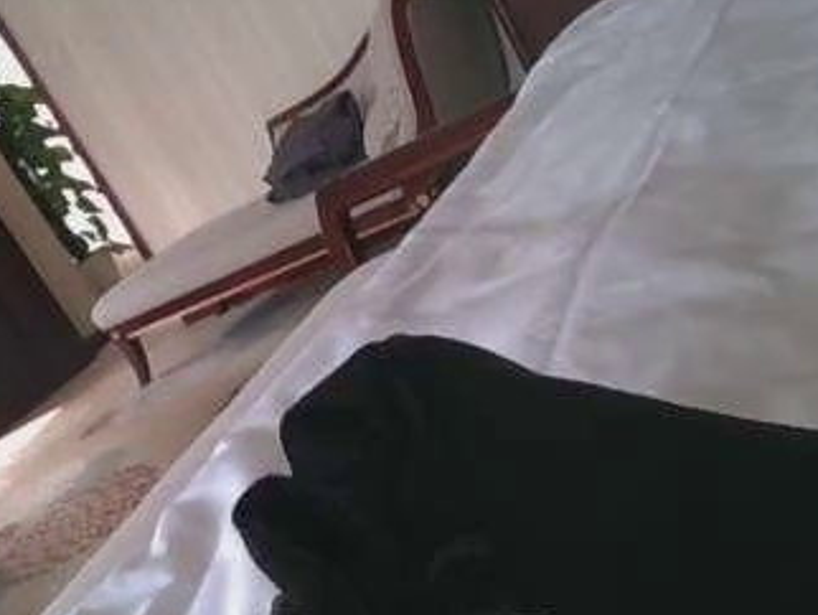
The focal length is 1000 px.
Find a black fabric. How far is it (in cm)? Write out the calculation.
Location: (321, 143)
Opposite edges: (266, 179), (361, 120)
Span in pixels = sqrt((361 - 266)**2 + (179 - 120)**2) = 112 px
Actual span ~ 39.6 cm
Distance from the camera = focal length * actual span / span in pixels = 1000 * 39.6 / 112 = 353.6 cm
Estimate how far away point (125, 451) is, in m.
3.304
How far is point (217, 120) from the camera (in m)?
4.083
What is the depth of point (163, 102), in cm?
413.7
